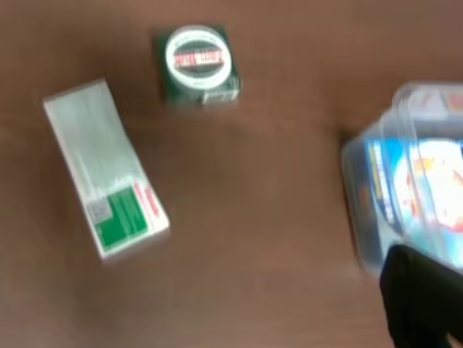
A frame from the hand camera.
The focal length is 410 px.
In this image, is the small dark green box narrower than 10 centimetres? Write 1 for yes and 0 for no.
Answer: 1
I want to know how far the small dark green box is from the camera. Measure in centimeters.
Answer: about 34.3 centimetres
